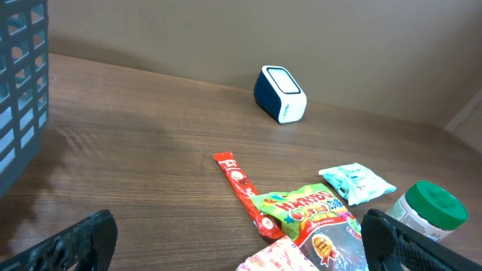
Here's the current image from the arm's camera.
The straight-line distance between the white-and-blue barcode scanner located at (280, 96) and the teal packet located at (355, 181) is 22.6 cm.
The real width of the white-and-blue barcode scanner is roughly 13.6 cm.
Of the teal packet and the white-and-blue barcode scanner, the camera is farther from the white-and-blue barcode scanner.
